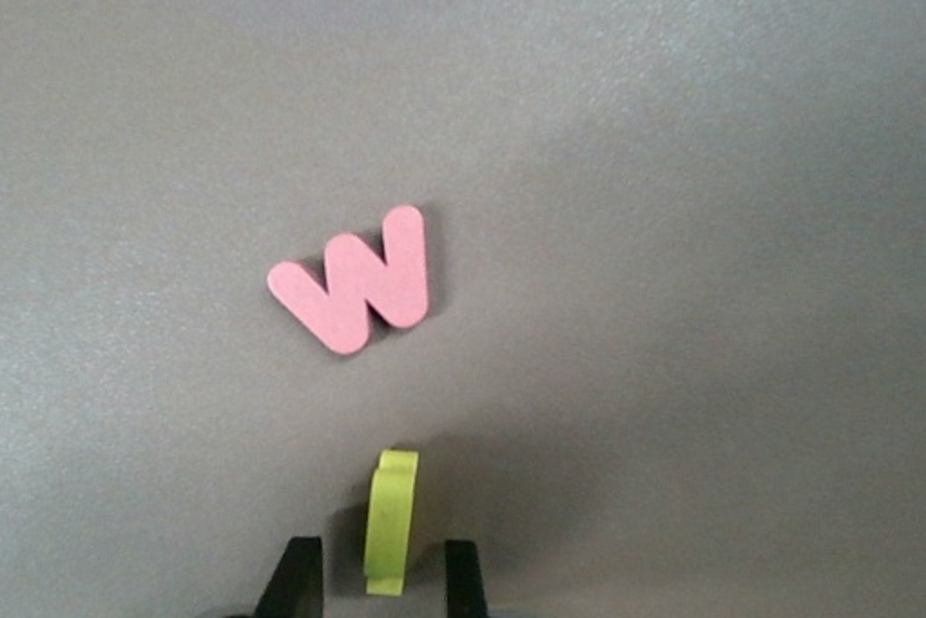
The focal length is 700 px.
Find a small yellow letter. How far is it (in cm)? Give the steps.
Position in the image: (392, 521)
Edges: (381, 596), (397, 450)
Size in the image = sqrt((397 - 381)^2 + (596 - 450)^2) = 147 px
Physical size: about 3.3 cm
Distance = focal length * physical size / size in the image = 700 * 3.3 / 147 = 15.7 cm
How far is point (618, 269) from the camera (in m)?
0.153
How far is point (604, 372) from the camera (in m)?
0.156
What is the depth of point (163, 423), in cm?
16.2
